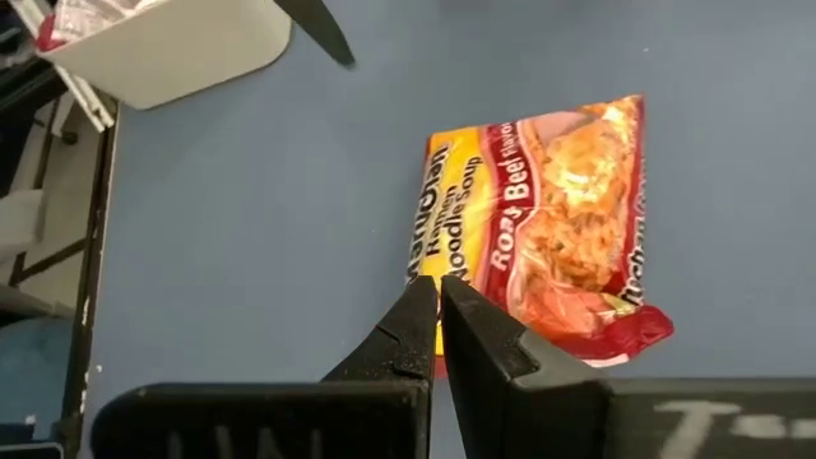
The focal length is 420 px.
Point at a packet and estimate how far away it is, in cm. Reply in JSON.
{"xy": [531, 221], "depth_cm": 16.4}
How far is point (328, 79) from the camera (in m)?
0.312
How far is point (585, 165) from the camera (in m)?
0.164
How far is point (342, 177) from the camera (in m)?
0.267
